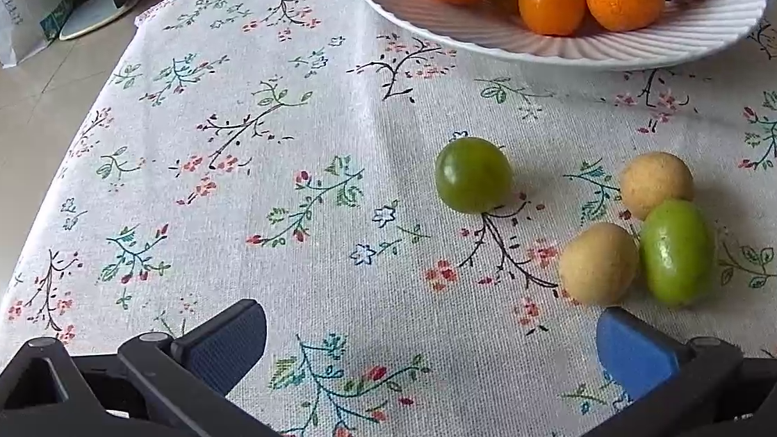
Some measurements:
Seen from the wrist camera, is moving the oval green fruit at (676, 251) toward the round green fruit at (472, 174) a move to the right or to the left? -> left
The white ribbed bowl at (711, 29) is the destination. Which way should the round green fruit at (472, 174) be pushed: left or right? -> right
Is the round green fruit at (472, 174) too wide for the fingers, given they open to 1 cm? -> yes
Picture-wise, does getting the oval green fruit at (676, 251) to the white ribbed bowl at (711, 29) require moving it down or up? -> up
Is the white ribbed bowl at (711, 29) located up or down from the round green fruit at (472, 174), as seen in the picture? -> up
